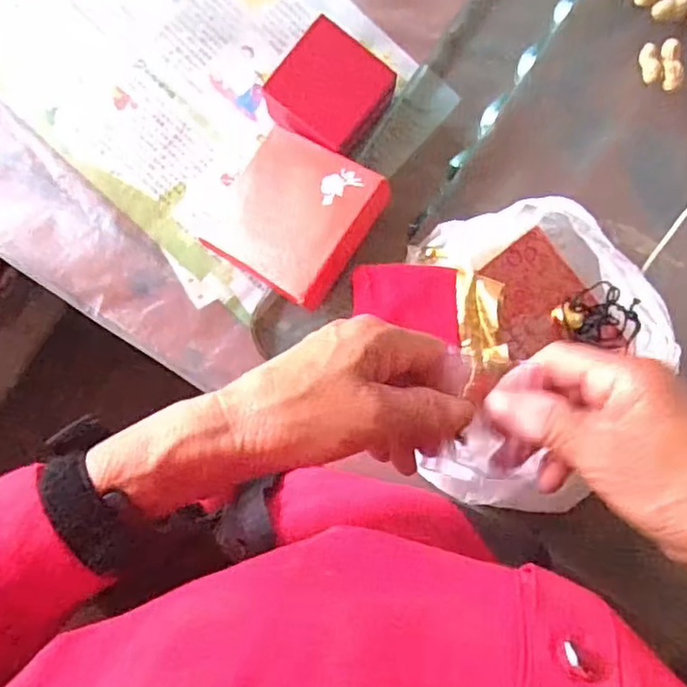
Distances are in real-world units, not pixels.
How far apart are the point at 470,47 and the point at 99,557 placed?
1.256 feet

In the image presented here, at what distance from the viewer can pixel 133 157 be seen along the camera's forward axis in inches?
16.81

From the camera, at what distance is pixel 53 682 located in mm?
170

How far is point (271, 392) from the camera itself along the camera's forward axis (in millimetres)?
259

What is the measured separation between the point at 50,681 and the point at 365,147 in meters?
0.336

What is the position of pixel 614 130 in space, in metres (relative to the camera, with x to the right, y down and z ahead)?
(0.185, -0.145, 0.431)

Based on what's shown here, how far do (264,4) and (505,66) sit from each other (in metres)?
0.169

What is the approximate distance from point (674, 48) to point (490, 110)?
119mm

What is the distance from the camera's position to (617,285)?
37.7 centimetres

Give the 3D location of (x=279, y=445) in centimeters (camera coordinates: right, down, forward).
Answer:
(-2.6, 4.1, 25.4)

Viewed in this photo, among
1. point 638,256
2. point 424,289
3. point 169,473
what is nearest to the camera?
point 169,473

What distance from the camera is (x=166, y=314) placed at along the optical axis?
42.6 cm

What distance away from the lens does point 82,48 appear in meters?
0.431

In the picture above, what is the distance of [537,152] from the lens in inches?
17.07

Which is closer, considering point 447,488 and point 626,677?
point 626,677

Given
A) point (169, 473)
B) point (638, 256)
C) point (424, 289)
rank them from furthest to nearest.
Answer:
point (638, 256)
point (424, 289)
point (169, 473)

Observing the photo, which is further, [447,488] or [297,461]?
[447,488]

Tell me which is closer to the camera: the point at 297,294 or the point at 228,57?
the point at 297,294

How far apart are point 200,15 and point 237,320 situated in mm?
210

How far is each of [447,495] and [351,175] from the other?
204mm

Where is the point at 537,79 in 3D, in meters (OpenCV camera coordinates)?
(0.131, -0.178, 0.427)

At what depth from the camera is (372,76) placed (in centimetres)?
38.6

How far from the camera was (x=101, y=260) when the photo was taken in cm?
42.2
